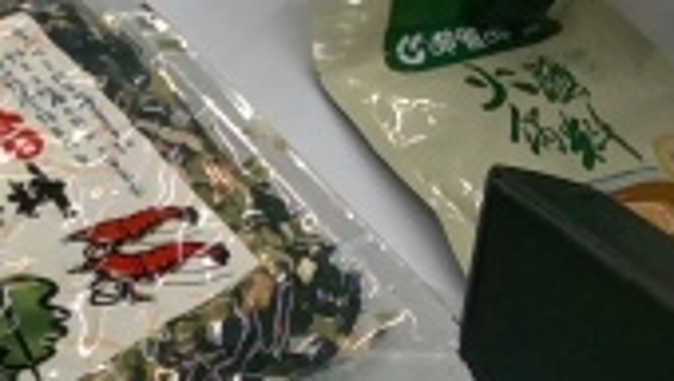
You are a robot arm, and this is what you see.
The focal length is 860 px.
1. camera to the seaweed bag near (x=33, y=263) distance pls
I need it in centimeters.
21.6 cm
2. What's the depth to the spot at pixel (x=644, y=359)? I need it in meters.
0.086 m
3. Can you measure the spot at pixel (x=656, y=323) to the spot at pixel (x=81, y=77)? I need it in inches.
8.5 in
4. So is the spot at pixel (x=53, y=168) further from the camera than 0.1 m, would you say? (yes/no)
Yes
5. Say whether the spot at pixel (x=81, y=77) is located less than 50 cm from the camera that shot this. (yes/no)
Yes
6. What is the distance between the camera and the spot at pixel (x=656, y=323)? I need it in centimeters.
8.5 cm
